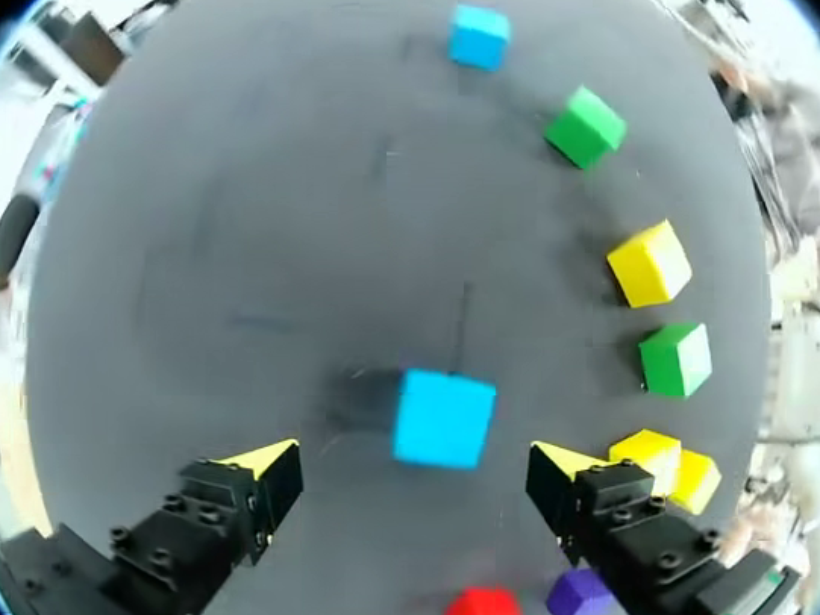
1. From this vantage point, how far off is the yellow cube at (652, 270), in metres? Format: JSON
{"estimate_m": 0.115}
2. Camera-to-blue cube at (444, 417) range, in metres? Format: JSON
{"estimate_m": 0.105}
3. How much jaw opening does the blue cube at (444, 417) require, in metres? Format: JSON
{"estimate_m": 0.032}
